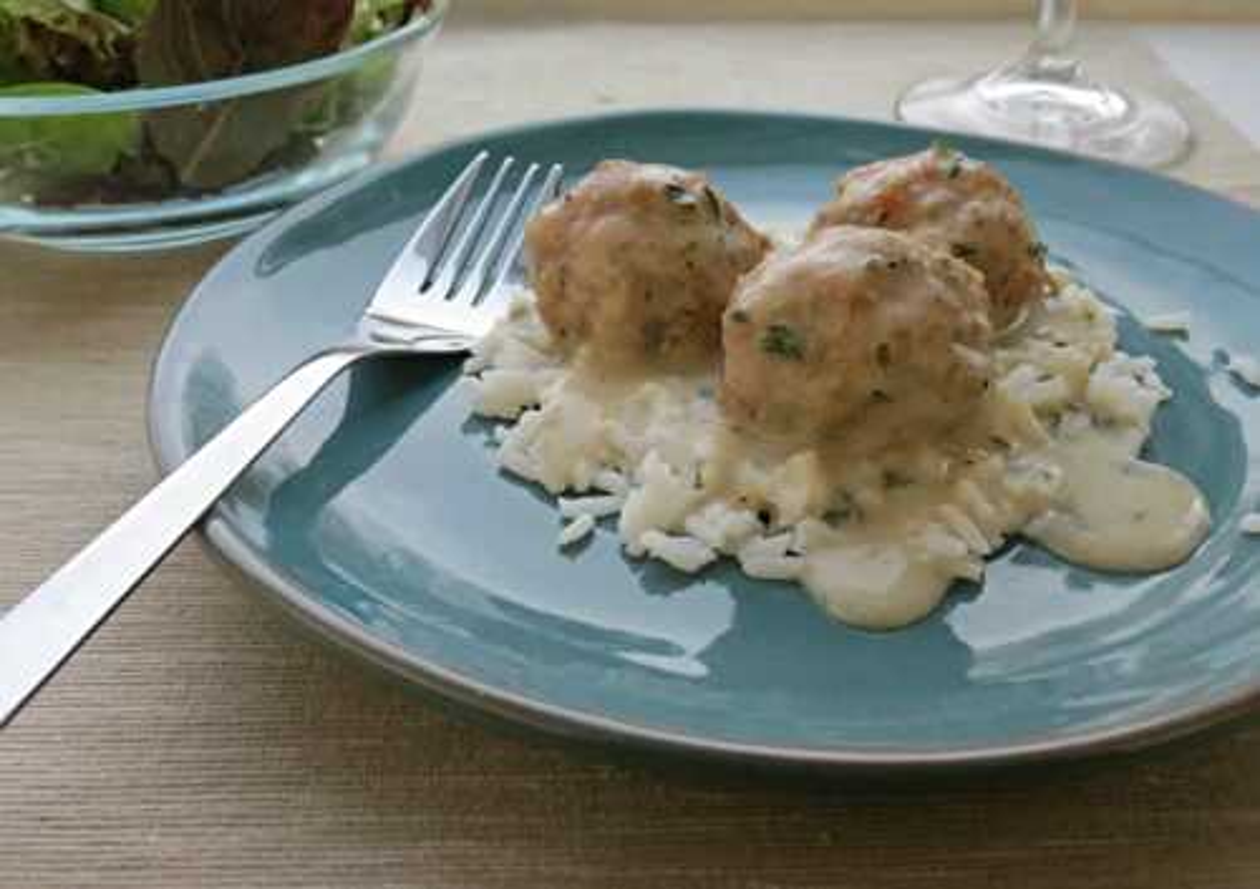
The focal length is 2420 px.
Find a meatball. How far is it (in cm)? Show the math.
Location: (855, 341)
Edge pixels: (724, 361), (989, 323)
Size in the image = √((989 − 724)² + (361 − 323)²) = 268 px
Physical size ≈ 4.2 cm
Depth = focal length × physical size / size in the image = 2420 × 4.2 / 268 = 37.9 cm
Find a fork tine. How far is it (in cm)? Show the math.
Location: (427, 243)
Edge pixels: (379, 313), (487, 152)
Size in the image = √((487 − 379)² + (313 − 152)²) = 194 px
Physical size ≈ 3.6 cm
Depth = focal length × physical size / size in the image = 2420 × 3.6 / 194 = 44.9 cm
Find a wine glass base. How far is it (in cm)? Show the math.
Location: (1054, 114)
Edge pixels: (903, 94), (1190, 137)
Size in the image = √((1190 − 903)² + (137 − 94)²) = 290 px
Physical size ≈ 7.3 cm
Depth = focal length × physical size / size in the image = 2420 × 7.3 / 290 = 60.9 cm
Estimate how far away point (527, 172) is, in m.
0.481
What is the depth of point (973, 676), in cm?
34.3
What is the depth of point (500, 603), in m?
0.358
